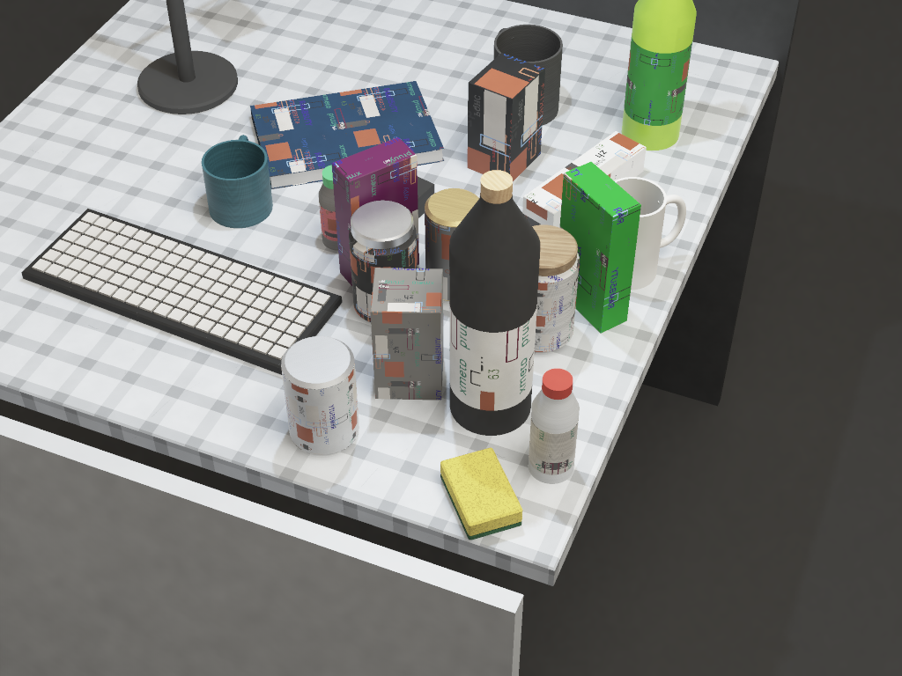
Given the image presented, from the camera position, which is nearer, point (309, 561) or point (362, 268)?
point (309, 561)

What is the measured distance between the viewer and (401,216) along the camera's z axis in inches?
61.05

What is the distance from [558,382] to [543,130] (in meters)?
0.593

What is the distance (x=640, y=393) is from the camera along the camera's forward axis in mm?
2518

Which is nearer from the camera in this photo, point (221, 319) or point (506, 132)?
point (221, 319)

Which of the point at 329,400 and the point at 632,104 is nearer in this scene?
the point at 329,400

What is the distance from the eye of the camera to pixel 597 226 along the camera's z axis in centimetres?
151.9

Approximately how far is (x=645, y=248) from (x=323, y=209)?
0.379m

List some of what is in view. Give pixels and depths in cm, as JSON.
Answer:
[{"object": "can", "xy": [321, 394], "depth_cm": 141.1}, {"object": "box", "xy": [408, 333], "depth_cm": 146.4}]

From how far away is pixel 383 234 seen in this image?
1530mm

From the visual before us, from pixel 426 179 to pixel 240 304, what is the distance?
0.326 meters

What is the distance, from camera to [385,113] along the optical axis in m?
1.866

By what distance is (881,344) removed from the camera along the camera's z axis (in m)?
2.604

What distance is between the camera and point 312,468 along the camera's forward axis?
4.823 feet

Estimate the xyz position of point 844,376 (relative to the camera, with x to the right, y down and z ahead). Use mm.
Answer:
(707, 69, 2548)

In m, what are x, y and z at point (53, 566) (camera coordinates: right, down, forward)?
(-0.412, 0.237, 1.469)

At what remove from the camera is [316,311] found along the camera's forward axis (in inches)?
63.40

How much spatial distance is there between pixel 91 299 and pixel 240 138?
28.2 centimetres
